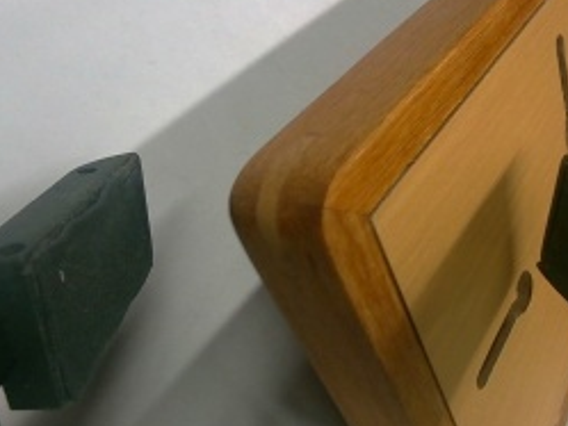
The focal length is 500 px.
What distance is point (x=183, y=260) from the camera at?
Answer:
~12.2 cm
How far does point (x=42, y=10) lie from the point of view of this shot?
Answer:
~12.3 cm
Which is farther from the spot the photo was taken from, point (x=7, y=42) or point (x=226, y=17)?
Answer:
point (x=226, y=17)
